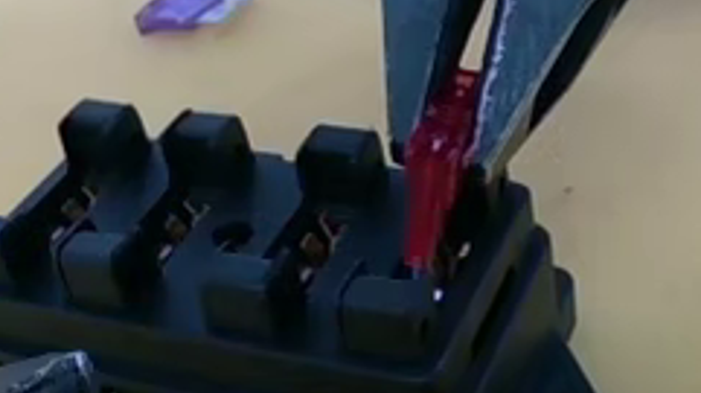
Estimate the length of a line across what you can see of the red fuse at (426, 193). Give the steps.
Physical size ≈ 2.1 cm
Edge pixels: (408, 267), (457, 72)
Size in pixels = √((457 − 408)² + (267 − 72)²) = 201 px
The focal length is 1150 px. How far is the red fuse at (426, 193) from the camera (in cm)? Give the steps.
Distance = focal length × physical size / size in pixels = 1150 × 2.1 / 201 = 12.0 cm
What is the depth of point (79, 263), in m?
0.124
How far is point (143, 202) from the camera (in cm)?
13.3
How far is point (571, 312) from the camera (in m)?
0.147
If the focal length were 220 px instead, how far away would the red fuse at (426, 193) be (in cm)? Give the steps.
Distance = focal length × physical size / size in pixels = 220 × 2.1 / 201 = 2.3 cm
